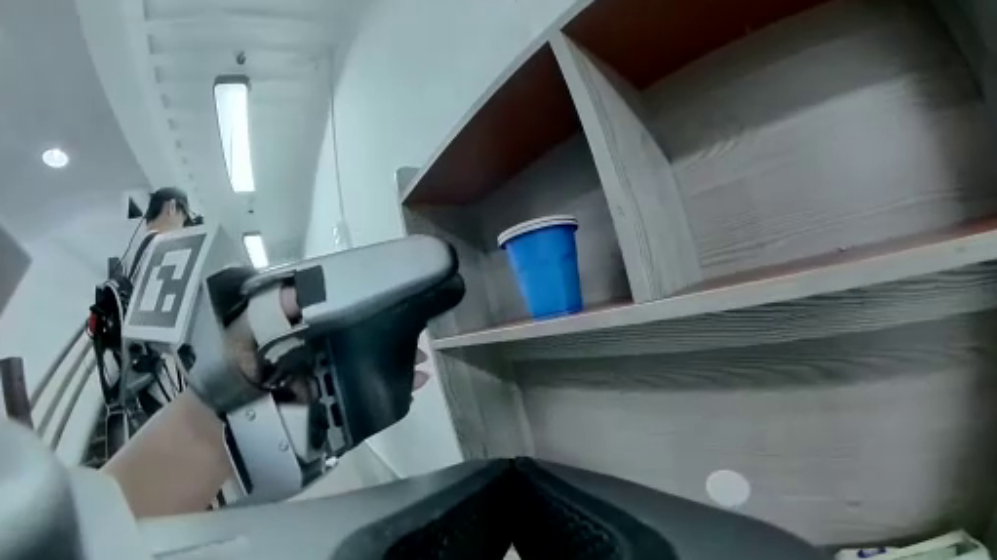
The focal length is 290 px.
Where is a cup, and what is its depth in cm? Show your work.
Location: (543, 264)
Endpoints: (511, 273), (579, 262)
Apparent size = √((579 - 511)² + (273 - 262)²) = 69 px
Physical size ≈ 6.0 cm
Depth = focal length · physical size / apparent size = 290 · 6.0 / 69 = 25.2 cm
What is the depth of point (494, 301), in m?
0.47
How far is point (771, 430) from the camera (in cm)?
21.7
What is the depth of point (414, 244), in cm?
12.8
